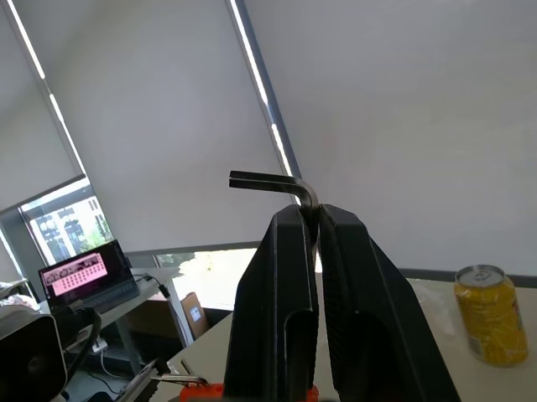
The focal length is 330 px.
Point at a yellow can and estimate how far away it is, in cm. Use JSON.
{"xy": [484, 313], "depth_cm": 36.5}
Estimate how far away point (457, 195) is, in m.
0.609
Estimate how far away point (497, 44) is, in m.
0.484
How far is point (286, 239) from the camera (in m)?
0.075
